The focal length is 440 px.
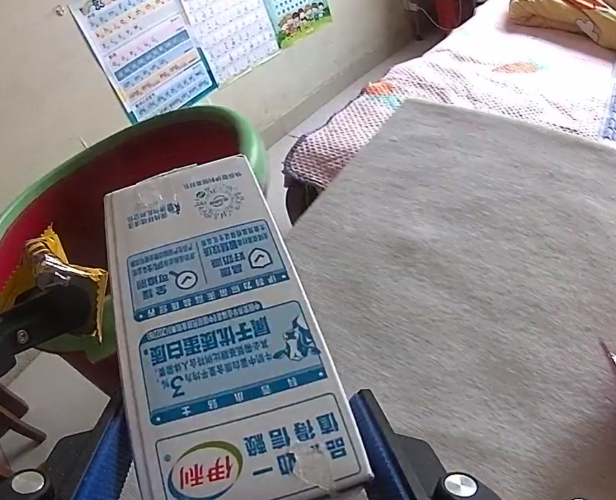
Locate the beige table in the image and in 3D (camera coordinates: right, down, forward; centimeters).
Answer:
(493, 309), at (10.7, 3.2, 23.6)

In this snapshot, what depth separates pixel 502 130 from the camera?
34.7 cm

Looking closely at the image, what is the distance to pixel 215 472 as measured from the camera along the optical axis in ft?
0.272

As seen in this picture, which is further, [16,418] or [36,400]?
[36,400]

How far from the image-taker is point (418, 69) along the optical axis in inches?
45.92

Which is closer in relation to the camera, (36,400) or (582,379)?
(582,379)

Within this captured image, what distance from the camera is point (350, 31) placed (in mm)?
2130

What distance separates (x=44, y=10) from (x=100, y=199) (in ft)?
3.653

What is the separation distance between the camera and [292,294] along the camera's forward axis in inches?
4.35

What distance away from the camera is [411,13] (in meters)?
2.462

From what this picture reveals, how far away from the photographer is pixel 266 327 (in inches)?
4.11

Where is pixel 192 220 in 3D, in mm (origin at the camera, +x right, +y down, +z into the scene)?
(-34, -9, 126)

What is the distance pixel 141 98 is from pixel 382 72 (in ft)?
4.519

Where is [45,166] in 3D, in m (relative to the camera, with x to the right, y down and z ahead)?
(-0.837, -0.290, 1.237)

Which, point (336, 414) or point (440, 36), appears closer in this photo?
point (336, 414)

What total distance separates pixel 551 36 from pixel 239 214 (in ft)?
5.237

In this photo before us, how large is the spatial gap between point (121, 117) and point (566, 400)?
152.6cm

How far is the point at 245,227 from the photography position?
0.125 meters

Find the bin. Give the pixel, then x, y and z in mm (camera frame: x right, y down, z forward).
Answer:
[98, 173], at (-198, -78, 387)
